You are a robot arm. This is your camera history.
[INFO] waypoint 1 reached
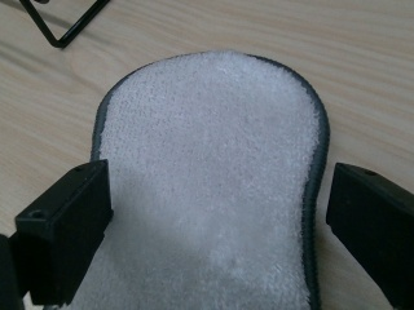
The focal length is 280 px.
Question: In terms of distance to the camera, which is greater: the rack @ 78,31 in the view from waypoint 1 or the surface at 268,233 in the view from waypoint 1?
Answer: rack @ 78,31 in the view from waypoint 1

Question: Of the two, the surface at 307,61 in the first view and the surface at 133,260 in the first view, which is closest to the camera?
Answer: surface at 133,260 in the first view

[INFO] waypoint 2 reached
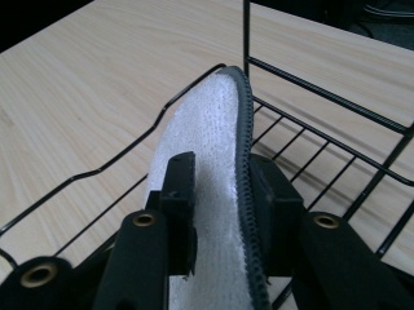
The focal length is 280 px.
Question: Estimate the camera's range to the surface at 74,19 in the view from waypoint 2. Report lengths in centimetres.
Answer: 40.7

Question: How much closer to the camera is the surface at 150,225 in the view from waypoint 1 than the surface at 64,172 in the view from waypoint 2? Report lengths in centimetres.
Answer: 15.0

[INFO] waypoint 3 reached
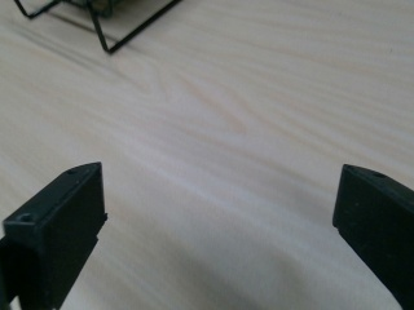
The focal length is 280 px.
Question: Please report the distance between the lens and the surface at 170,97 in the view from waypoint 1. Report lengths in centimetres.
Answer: 11.7

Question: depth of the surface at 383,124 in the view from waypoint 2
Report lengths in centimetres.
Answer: 15.0

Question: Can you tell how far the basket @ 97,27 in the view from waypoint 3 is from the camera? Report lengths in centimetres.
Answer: 19.5

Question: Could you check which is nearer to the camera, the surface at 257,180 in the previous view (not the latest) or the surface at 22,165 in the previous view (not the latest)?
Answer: surface at 257,180 in the previous view (not the latest)

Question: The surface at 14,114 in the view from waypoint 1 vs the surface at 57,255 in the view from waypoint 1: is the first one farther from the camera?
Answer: Yes

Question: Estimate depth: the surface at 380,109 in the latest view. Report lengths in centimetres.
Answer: 17.8

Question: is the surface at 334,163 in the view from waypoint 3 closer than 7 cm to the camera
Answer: No

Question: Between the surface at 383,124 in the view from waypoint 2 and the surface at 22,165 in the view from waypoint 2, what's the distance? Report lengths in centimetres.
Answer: 28.2

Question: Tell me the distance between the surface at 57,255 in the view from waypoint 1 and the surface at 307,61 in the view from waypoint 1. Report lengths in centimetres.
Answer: 13.8

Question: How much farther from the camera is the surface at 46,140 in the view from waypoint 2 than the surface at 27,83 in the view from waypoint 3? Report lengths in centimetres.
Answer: 6.4

